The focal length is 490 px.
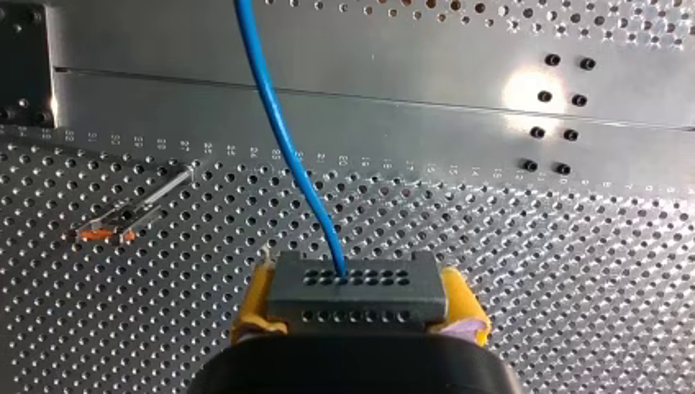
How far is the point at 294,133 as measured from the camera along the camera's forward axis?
0.43 meters

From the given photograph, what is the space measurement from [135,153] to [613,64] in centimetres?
41.8

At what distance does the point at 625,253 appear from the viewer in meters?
0.47

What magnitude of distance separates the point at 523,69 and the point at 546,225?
14.4cm

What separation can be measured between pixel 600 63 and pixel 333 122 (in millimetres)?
230

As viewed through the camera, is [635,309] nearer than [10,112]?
No

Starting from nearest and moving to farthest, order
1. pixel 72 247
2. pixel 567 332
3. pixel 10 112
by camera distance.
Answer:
pixel 10 112
pixel 72 247
pixel 567 332

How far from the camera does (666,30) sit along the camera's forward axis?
409 mm

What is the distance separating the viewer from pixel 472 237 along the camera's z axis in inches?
18.27

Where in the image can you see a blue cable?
(282,140)

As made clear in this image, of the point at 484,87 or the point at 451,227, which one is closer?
the point at 484,87

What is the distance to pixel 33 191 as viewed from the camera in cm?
44.6

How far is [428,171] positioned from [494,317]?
166 mm

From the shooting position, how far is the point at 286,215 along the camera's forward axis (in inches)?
18.00

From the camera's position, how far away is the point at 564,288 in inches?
18.94

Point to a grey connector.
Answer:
[356,278]

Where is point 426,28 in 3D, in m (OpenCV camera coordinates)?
(0.064, -0.150, 0.408)

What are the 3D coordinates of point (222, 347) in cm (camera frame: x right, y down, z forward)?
(-12.8, 13.7, 49.6)

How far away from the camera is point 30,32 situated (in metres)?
0.40
